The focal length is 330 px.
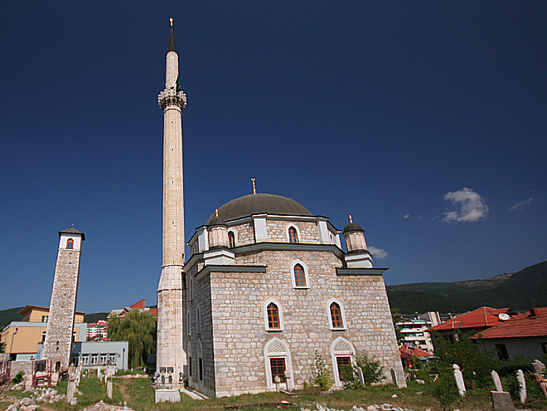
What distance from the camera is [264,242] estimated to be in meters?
15.3

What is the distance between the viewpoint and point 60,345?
22359mm

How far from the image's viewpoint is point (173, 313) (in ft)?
59.9

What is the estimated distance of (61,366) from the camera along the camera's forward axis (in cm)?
2189

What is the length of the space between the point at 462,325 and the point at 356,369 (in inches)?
677

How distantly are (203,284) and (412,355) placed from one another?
72.0 feet

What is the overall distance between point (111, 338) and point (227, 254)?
22957 mm

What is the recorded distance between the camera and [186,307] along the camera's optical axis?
59.5ft

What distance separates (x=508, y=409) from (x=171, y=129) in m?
21.8

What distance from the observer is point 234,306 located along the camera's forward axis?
13.8 m

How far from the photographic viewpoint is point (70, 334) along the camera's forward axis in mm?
22969

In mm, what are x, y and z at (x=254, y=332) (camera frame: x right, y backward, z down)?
(-794, -13602, 5169)

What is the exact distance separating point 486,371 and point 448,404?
5104 mm

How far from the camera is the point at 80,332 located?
31672 millimetres

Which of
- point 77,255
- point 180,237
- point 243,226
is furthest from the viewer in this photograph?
point 77,255

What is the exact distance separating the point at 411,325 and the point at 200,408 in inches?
2564

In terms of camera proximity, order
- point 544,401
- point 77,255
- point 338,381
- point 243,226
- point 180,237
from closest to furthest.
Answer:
point 544,401
point 338,381
point 243,226
point 180,237
point 77,255

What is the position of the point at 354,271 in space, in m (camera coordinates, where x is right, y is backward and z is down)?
(3.83, -15.82, 3.14)

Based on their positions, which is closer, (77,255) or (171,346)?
(171,346)

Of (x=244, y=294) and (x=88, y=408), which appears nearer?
(x=88, y=408)

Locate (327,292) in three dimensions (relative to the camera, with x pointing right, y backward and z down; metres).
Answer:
(2.47, -15.16, 3.95)

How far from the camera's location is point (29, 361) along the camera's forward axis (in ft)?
67.6

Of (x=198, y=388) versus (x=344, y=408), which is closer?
(x=344, y=408)
